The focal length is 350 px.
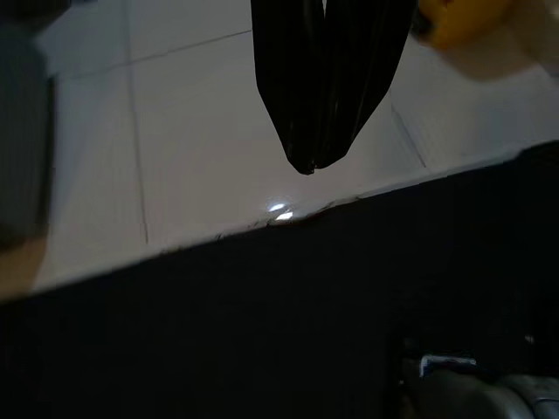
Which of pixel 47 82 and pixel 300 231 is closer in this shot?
pixel 300 231

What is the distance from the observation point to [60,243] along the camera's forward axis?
0.742 metres

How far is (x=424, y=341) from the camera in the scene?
55.3cm

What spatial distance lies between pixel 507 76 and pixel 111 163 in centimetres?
93.7

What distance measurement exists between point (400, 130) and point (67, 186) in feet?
2.484

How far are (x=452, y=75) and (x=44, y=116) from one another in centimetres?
100.8

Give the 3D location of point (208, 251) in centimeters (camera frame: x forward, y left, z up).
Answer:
(67.1, 13.9, -7.1)

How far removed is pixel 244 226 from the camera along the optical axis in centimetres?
69.0

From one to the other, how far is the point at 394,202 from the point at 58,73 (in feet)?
3.106

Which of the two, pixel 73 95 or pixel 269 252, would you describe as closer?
pixel 269 252

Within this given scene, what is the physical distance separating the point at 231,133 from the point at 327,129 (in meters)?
0.744

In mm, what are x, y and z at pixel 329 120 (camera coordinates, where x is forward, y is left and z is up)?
(82, -12, 22)

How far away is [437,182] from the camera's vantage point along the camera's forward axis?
0.677 m

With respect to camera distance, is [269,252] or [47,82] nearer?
[269,252]

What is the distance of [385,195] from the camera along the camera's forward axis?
674 millimetres

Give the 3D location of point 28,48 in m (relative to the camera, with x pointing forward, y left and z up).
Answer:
(0.903, 0.660, 0.437)

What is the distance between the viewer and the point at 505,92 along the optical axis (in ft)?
2.544

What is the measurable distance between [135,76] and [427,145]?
2.461ft

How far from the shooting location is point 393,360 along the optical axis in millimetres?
552

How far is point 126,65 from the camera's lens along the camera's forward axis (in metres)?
0.941

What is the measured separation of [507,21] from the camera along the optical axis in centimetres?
84.1
